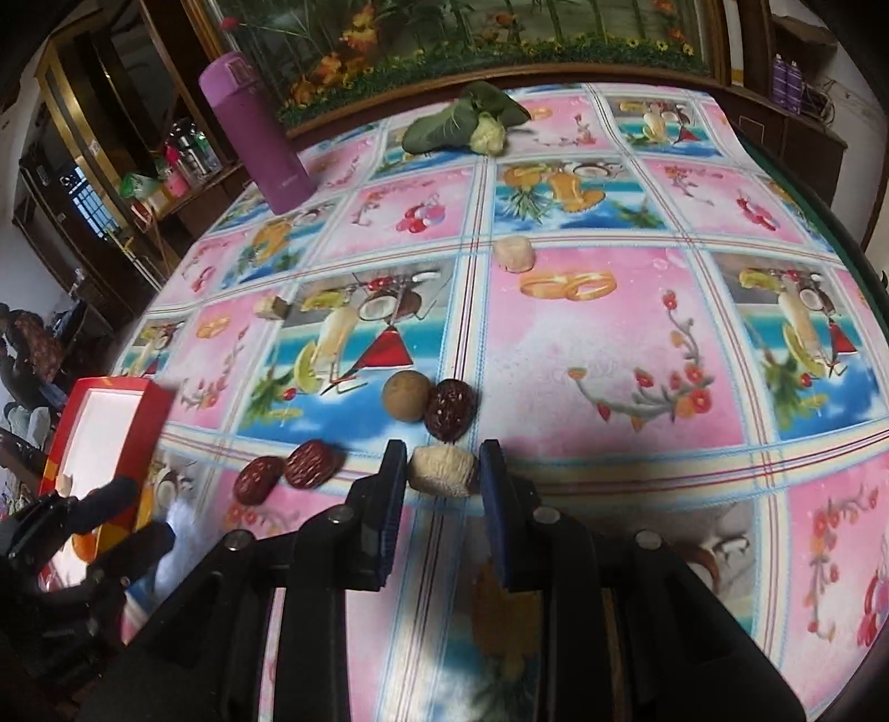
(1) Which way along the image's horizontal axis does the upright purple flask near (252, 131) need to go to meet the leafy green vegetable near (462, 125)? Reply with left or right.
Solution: right
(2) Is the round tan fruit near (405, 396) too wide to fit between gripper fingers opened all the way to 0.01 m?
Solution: yes
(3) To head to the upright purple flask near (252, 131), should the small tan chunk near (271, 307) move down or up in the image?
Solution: up
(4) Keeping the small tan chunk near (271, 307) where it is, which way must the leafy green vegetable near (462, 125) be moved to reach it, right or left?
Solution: left
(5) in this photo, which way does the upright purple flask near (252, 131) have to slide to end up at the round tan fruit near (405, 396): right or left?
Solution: right
